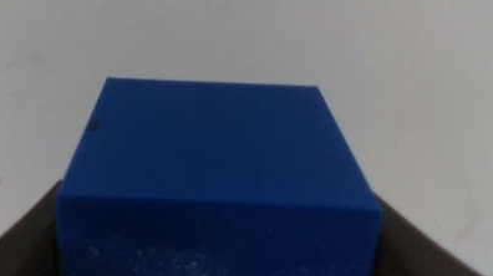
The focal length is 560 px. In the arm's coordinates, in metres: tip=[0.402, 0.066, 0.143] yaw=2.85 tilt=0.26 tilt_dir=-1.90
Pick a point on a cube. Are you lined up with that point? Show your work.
Cube: at (215, 185)
Where the gripper would land: (201, 229)
Gap right in the image ~ 0.002 m
Gap up in the image ~ 0.015 m
Image right, in the arm's axes = (cos(yaw), sin(yaw)) = (cos(2.85), sin(2.85)) = (-0.958, 0.287)
Image up, in the arm's axes = (-sin(yaw), cos(yaw)) = (-0.287, -0.958)
Move = gap right * image right + gap up * image up = 0.002 * (-0.958, 0.287) + 0.015 * (-0.287, -0.958) = (-0.006, -0.014) m
Goal = tip + move = (0.402, 0.066) + (-0.006, -0.014) = (0.396, 0.052) m
Distance to move = sqrt((-0.006)**2 + (-0.014)**2) = 0.015 m
Lined up (within 0.02 m)? 0.015 < 0.02, so yes
